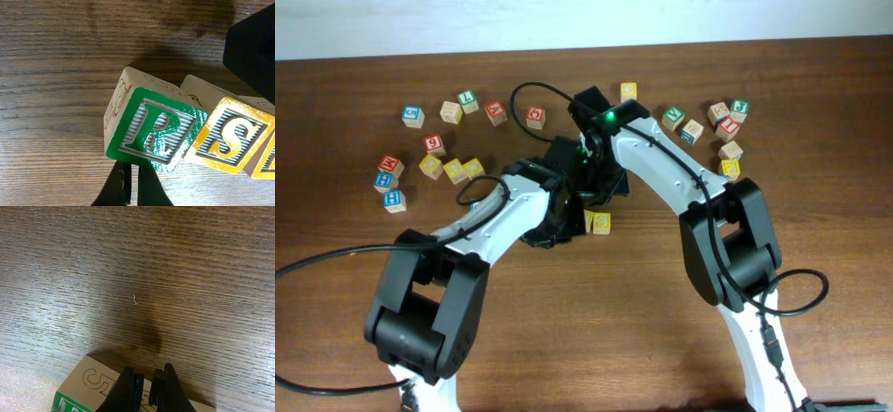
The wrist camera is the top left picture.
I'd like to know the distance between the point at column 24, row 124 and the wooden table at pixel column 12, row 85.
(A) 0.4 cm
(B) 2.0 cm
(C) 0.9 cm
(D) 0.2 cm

B

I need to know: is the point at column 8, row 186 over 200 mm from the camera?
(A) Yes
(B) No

B

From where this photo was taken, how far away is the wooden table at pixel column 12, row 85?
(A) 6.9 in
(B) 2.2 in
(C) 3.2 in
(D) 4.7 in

C

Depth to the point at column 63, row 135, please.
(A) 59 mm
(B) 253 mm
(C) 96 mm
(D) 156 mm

C

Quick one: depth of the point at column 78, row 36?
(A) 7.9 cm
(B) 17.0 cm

A

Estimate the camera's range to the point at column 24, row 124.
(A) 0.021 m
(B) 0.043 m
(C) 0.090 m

C

